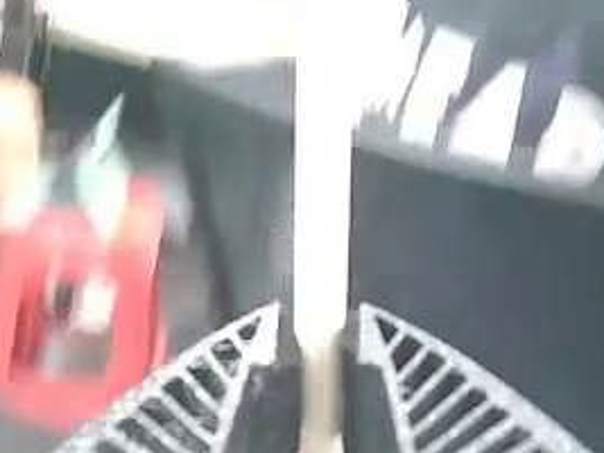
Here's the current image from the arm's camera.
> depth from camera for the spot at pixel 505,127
~66.5 cm.
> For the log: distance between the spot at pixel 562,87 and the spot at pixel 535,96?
~2.0 cm.
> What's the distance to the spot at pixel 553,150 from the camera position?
~65.6 cm.
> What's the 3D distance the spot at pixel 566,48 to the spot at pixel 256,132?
~22.1 cm.
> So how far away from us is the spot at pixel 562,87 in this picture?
~66.7 cm.
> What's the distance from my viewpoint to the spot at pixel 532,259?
~62.6 cm.
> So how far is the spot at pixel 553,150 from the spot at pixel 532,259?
~8.0 cm.
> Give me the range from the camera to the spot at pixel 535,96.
~66.7 cm.
